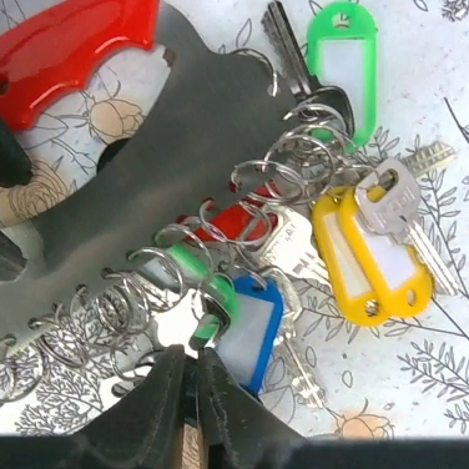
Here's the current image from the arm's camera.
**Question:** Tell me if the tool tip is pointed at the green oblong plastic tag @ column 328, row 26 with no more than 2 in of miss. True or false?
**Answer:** False

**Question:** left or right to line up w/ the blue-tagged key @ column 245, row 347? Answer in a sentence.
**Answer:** To bring the tool in line with the blue-tagged key @ column 245, row 347, nudge it right.

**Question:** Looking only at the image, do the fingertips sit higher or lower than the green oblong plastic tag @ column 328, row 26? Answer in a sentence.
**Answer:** In the image, the fingertips appear lower than the green oblong plastic tag @ column 328, row 26.

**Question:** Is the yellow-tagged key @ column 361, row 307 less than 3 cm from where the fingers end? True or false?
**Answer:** False

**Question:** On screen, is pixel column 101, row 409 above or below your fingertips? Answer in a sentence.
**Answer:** In the photo, pixel column 101, row 409 is below the fingertips.

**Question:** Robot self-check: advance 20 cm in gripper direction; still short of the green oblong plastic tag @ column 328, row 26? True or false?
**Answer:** False

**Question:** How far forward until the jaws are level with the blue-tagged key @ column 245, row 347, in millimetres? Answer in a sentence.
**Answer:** The along-axis distance from the fingertips to the blue-tagged key @ column 245, row 347 works out to 11 mm.

